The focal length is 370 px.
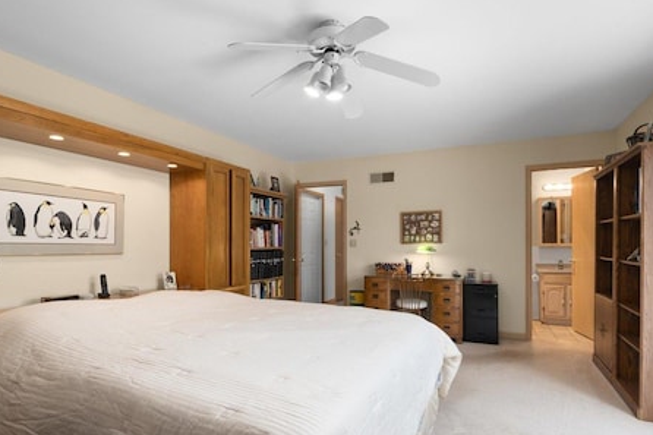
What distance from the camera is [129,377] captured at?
4.16 ft

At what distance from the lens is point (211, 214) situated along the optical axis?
3690 millimetres

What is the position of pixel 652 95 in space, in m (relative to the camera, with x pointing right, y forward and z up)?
(2.76, 3.33, 1.01)

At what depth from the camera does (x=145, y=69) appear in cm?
276

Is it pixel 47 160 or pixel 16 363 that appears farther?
pixel 47 160

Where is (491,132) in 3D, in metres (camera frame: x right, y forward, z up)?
(1.85, 4.35, 0.94)

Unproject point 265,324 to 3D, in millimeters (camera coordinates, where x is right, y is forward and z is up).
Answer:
(-361, 2144, -635)

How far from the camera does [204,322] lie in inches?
84.6

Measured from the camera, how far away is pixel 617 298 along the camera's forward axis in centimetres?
319

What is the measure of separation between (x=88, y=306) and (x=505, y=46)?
298 centimetres

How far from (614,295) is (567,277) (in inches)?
103

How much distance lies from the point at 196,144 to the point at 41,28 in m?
1.82

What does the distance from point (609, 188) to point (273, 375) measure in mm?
3872

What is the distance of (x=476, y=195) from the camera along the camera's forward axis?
15.9ft

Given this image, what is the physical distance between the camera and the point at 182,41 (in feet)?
7.87

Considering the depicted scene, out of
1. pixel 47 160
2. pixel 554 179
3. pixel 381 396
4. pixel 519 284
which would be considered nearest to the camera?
pixel 381 396

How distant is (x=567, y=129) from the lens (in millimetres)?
4281

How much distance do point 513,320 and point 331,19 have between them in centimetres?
405

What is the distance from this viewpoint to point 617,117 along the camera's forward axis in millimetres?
3931

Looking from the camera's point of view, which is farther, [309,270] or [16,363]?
[309,270]

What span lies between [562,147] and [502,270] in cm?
159

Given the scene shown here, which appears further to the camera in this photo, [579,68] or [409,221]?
[409,221]

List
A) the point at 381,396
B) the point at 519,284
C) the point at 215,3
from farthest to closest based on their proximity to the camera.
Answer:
1. the point at 519,284
2. the point at 215,3
3. the point at 381,396
